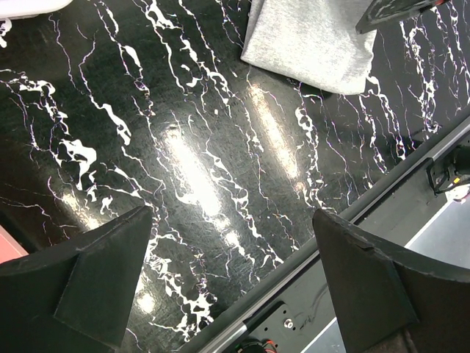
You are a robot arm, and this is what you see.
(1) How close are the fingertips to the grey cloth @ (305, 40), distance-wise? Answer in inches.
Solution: 14.5 in
